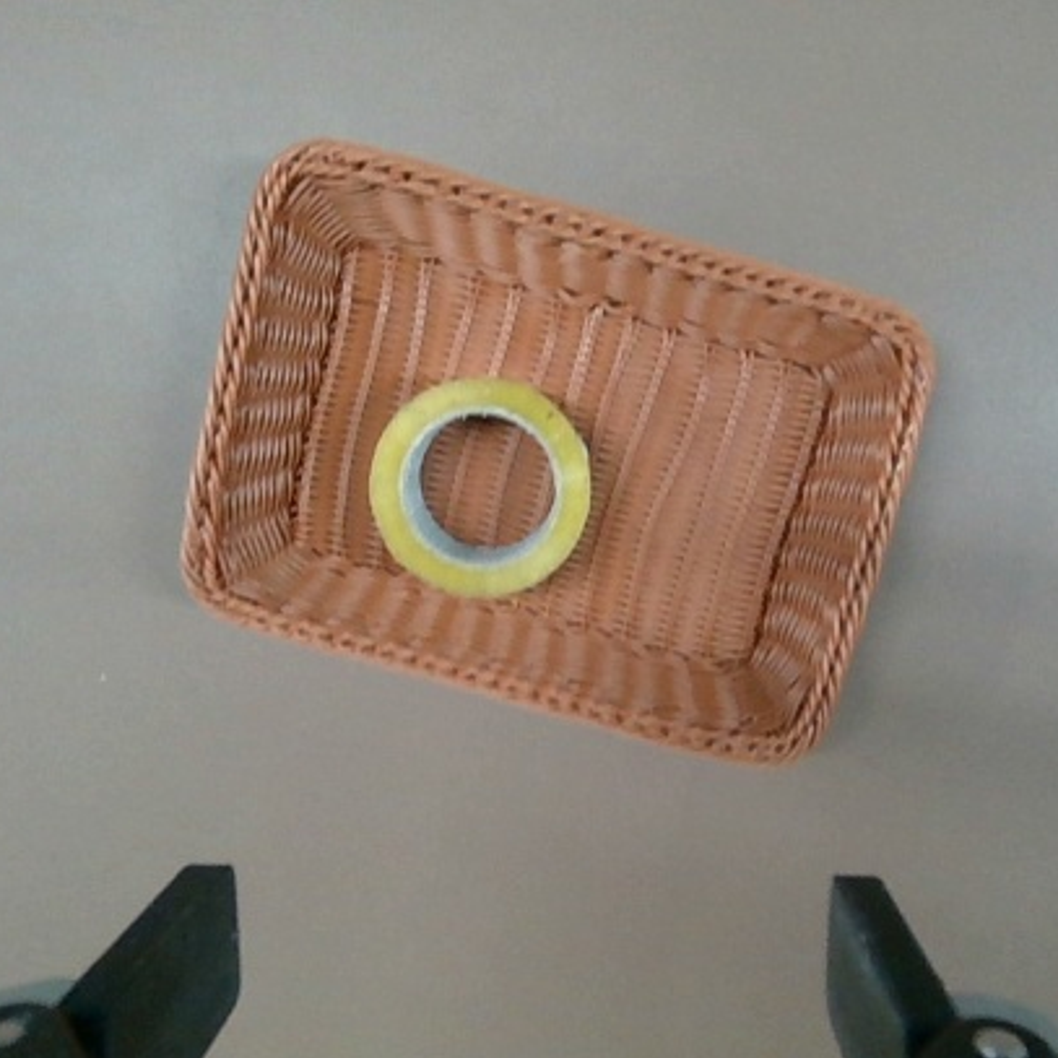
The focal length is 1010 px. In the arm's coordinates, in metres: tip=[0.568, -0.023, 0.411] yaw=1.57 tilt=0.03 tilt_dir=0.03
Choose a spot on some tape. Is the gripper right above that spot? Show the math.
Tape: at (453, 565)
Spot straight below the gripper: (580, 577)
Offset right in the picture ≈ -0.064 m
Offset up in the picture ≈ 0.015 m
Picture right, in the arm's axes = (cos(yaw), sin(yaw)) = (cos(1.57), sin(1.57)) = (0.001, 1.000)
Picture up, in the arm's axes = (-sin(yaw), cos(yaw)) = (-1.000, 0.001)
Move = offset right × picture right + offset up × picture up = -0.064 × (0.001, 1.000) + 0.015 × (-1.000, 0.001) = (-0.015, -0.064) m
New position = tip + move = (0.568, -0.023) + (-0.015, -0.064) = (0.553, -0.087) m
Length of the move = √((-0.015)² + (-0.064)²) = 0.066 m
Lined up (within 0.02 m)? 0.066 ≥ 0.02, so no
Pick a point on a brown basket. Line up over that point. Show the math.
Brown basket: at (742, 396)
Spot straight below the gripper: (580, 577)
Offset right in the picture ≈ 0.091 m
Offset up in the picture ≈ 0.098 m
Picture right, in the arm's axes = (cos(yaw), sin(yaw)) = (cos(1.57), sin(1.57)) = (0.001, 1.000)
Picture up, in the arm's axes = (-sin(yaw), cos(yaw)) = (-1.000, 0.001)
Move = offset right × picture right + offset up × picture up = 0.091 × (0.001, 1.000) + 0.098 × (-1.000, 0.001) = (-0.098, 0.091) m
New position = tip + move = (0.568, -0.023) + (-0.098, 0.091) = (0.470, 0.068) m
Length of the move = √((-0.098)² + 0.091²) = 0.134 m
Lined up before moving (within 0.02 m)? 0.134 ≥ 0.02, so no
